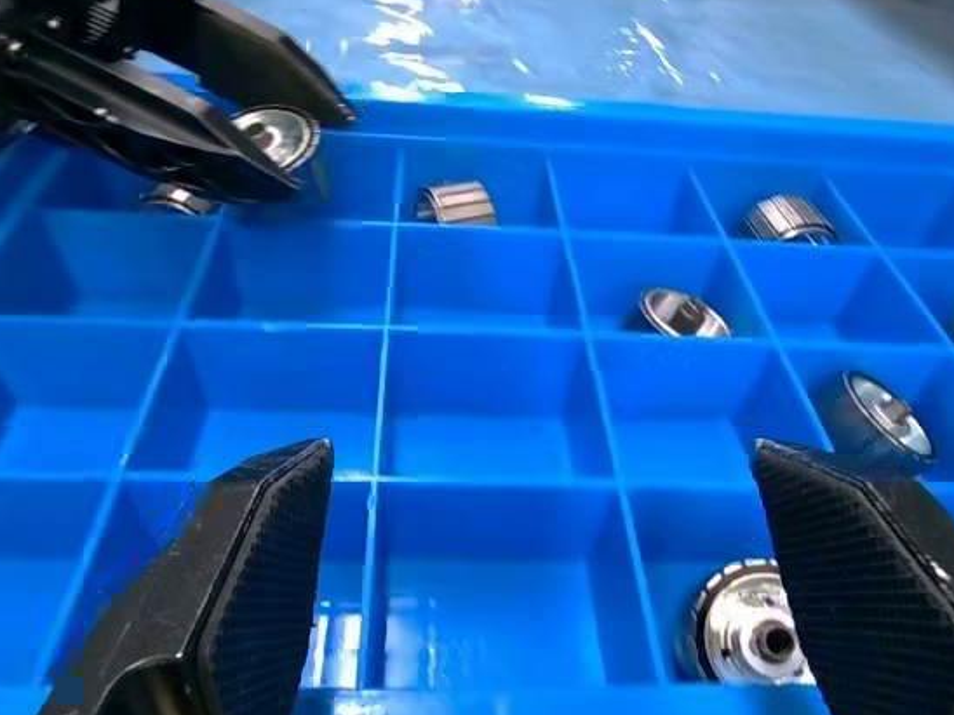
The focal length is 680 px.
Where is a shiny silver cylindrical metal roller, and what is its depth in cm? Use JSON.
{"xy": [780, 216], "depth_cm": 23.4}
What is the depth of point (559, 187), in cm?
23.9
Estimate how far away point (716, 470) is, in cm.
19.6
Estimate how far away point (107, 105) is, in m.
0.162
